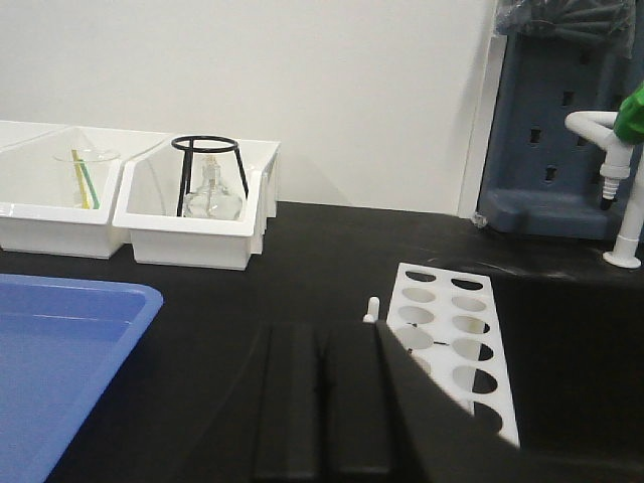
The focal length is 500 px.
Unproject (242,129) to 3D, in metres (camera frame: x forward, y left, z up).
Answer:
(0.787, 0.126, 0.156)

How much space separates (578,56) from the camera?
690 mm

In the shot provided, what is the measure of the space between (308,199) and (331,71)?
0.673 feet

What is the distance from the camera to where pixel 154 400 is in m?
0.37

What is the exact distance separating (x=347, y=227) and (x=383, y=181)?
12.6cm

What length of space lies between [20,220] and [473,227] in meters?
0.59

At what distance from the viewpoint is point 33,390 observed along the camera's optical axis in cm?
36.9

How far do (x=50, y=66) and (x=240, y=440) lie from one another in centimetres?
85.6

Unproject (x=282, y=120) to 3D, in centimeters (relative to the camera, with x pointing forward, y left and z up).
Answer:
(77.8, 6.2, 16.9)

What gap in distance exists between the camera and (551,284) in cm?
60.1

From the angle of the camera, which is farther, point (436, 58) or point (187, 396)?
point (436, 58)

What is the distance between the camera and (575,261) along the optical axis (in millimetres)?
659

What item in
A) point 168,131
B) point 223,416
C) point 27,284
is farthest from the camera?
point 168,131

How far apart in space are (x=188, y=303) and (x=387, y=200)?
16.32 inches

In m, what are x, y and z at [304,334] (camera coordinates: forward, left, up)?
(0.104, 0.004, -0.022)

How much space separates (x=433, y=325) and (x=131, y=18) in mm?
669

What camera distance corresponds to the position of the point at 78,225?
1.823ft

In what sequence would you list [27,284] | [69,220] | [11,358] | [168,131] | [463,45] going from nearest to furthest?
[11,358], [27,284], [69,220], [463,45], [168,131]

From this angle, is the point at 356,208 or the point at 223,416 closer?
the point at 223,416

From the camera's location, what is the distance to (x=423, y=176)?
0.79 meters

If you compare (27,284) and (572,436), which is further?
(27,284)

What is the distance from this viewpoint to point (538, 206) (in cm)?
71.2

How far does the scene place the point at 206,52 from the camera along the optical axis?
750 mm
